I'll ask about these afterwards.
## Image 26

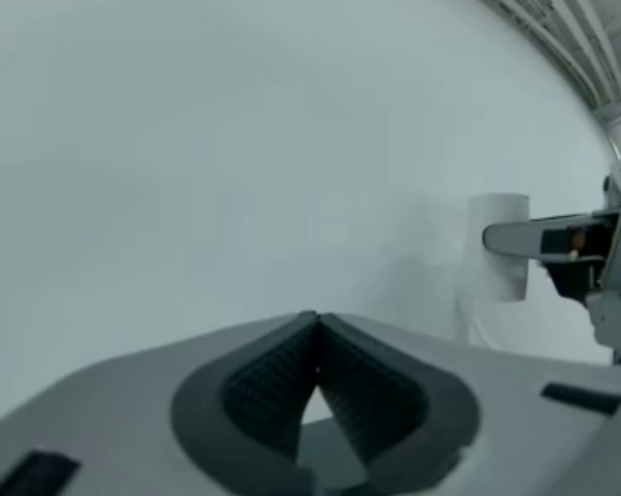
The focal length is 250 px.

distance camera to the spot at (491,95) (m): 0.450
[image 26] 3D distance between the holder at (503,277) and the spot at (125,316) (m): 0.315
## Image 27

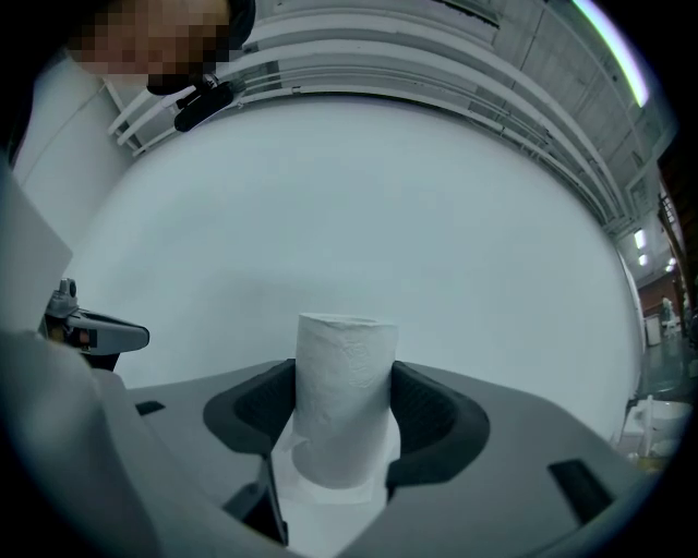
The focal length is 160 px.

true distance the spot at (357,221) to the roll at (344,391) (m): 0.287
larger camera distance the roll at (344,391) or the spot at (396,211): spot at (396,211)
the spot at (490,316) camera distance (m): 0.249
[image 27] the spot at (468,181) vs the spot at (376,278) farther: spot at (468,181)
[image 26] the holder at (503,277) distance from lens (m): 0.207
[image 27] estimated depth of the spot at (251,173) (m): 0.360
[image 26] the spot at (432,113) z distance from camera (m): 0.333
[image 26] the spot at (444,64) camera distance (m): 0.388
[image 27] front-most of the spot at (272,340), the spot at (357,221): spot at (272,340)
